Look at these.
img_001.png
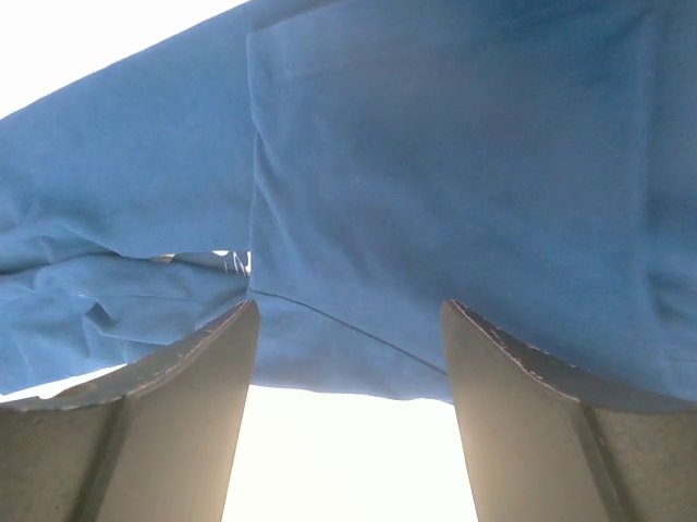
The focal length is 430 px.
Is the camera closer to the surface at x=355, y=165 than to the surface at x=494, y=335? No
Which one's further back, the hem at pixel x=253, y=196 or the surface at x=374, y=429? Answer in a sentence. Seen from the camera, of the hem at pixel x=253, y=196 and the surface at x=374, y=429 the further one is the surface at x=374, y=429.
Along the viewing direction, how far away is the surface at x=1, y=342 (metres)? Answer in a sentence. From the lens, the surface at x=1, y=342 is about 0.382 meters away.
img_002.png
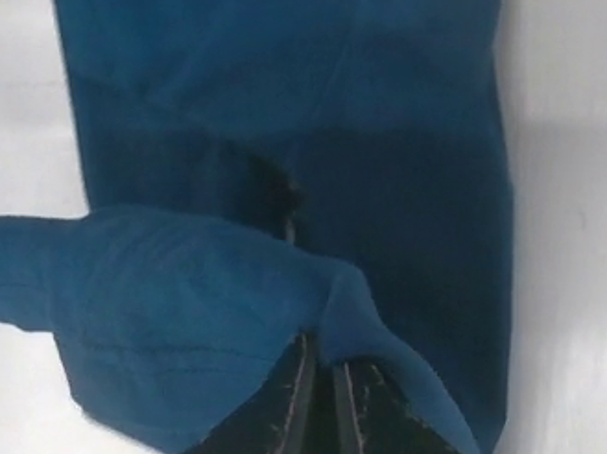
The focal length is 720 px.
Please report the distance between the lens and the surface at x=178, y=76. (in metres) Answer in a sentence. From the look of it, the surface at x=178, y=76 is 0.287 meters from the camera.
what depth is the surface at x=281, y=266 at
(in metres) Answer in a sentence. From where the picture was taken, the surface at x=281, y=266 is about 0.153 meters away.
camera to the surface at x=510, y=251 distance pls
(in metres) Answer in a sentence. The camera is separated from the surface at x=510, y=251 by 0.222 meters.
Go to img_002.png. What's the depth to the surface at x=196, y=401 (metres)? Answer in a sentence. The range from the camera to the surface at x=196, y=401 is 0.175 meters.
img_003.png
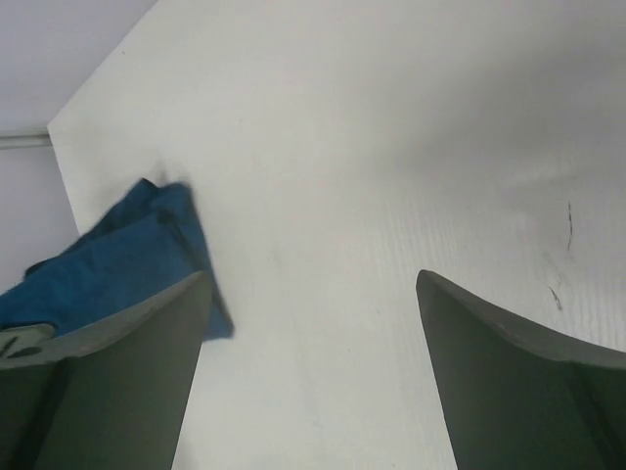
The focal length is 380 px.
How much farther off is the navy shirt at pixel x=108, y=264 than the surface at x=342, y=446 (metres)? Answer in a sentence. The depth of the navy shirt at pixel x=108, y=264 minus the depth of the surface at x=342, y=446 comes out to 0.067 meters.
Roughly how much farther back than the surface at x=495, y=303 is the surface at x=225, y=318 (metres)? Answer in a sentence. The depth offset of the surface at x=225, y=318 relative to the surface at x=495, y=303 is 0.211 meters.
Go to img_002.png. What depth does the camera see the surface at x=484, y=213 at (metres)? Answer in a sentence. The distance between the lens and the surface at x=484, y=213 is 0.222 meters.
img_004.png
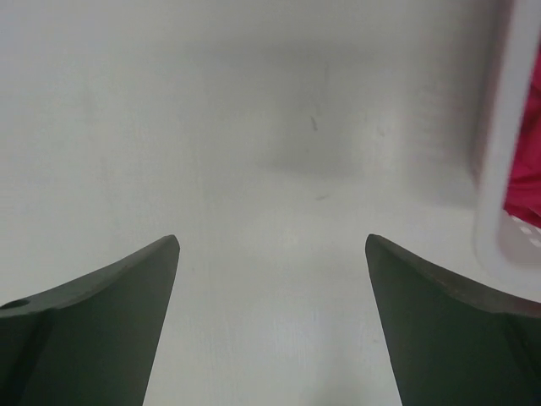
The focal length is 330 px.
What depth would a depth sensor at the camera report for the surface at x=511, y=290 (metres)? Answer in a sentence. The z-distance from the camera to the surface at x=511, y=290 is 0.316 meters.
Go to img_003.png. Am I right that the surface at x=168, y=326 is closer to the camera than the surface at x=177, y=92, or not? Yes
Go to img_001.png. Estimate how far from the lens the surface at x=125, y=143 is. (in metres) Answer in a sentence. The image puts the surface at x=125, y=143 at a depth of 0.247 meters.
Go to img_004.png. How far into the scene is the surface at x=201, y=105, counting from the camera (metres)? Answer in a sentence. The depth of the surface at x=201, y=105 is 0.298 meters.
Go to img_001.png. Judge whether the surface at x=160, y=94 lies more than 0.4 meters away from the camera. No
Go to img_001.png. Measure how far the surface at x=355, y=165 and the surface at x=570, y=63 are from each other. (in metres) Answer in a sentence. The distance of the surface at x=355, y=165 from the surface at x=570, y=63 is about 0.095 meters.
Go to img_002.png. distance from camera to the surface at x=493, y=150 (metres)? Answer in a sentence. From the lens, the surface at x=493, y=150 is about 0.215 meters away.
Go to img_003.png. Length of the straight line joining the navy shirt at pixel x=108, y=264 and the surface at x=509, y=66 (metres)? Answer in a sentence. The actual distance between the navy shirt at pixel x=108, y=264 and the surface at x=509, y=66 is close to 0.409 meters.
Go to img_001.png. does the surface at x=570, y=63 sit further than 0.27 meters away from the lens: No
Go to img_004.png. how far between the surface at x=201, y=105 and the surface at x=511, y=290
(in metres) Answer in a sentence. From the surface at x=201, y=105 to the surface at x=511, y=290 it is 0.343 meters.
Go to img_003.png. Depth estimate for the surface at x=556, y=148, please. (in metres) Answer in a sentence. The surface at x=556, y=148 is at a depth of 0.183 meters.
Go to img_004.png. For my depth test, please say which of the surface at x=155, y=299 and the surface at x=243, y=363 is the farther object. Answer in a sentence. Of the surface at x=155, y=299 and the surface at x=243, y=363, the more distant from the viewpoint is the surface at x=243, y=363.
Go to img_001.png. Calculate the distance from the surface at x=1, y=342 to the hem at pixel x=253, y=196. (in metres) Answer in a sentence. The distance separating the surface at x=1, y=342 and the hem at pixel x=253, y=196 is roughly 0.325 meters.
